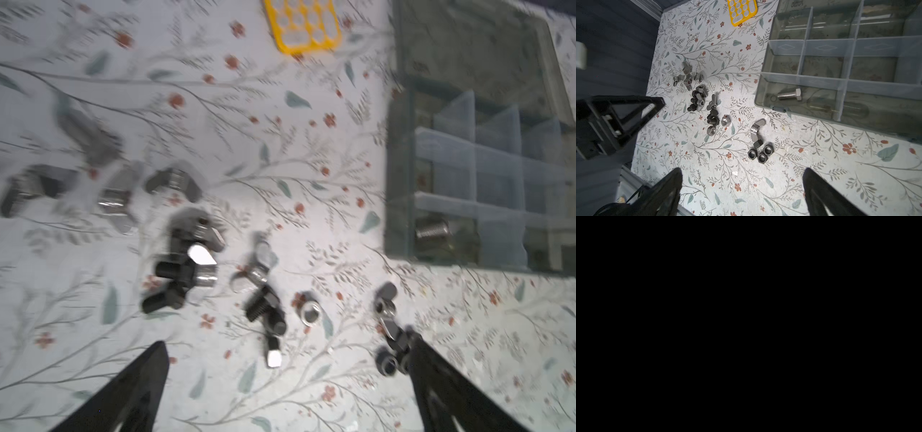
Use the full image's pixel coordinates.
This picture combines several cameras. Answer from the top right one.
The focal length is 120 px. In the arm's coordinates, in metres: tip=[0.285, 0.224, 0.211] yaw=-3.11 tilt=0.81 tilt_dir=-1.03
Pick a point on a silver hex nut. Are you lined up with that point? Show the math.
Silver hex nut: at (725, 121)
Spot straight below the gripper: (783, 147)
Error right in the image ≈ -0.149 m
Error up in the image ≈ 0.060 m
Image right, in the arm's axes = (cos(yaw), sin(yaw)) = (cos(-3.11), sin(-3.11)) = (-1.000, -0.032)
Image up, in the arm's axes = (-sin(yaw), cos(yaw)) = (0.032, -1.000)
Move = error right * image right + error up * image up = -0.149 * (-1.000, -0.032) + 0.060 * (0.032, -1.000) = (0.151, -0.055) m
Goal = tip + move = (0.285, 0.224) + (0.151, -0.055) = (0.436, 0.169) m
Length of the move = sqrt(0.151^2 + (-0.055)^2) = 0.161 m
Lined up (within 0.02 m)? 0.161 >= 0.02, so no
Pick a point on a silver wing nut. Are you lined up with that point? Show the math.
Silver wing nut: at (756, 127)
Spot straight below the gripper: (783, 147)
Error right in the image ≈ -0.054 m
Error up in the image ≈ 0.043 m
Image right, in the arm's axes = (cos(yaw), sin(yaw)) = (cos(-3.11), sin(-3.11)) = (-1.000, -0.032)
Image up, in the arm's axes = (-sin(yaw), cos(yaw)) = (0.032, -1.000)
Move = error right * image right + error up * image up = -0.054 * (-1.000, -0.032) + 0.043 * (0.032, -1.000) = (0.055, -0.041) m
Goal = tip + move = (0.285, 0.224) + (0.055, -0.041) = (0.340, 0.183) m
Length of the move = sqrt(0.055^2 + (-0.041)^2) = 0.069 m
Lined up (within 0.02 m)? 0.069 >= 0.02, so no
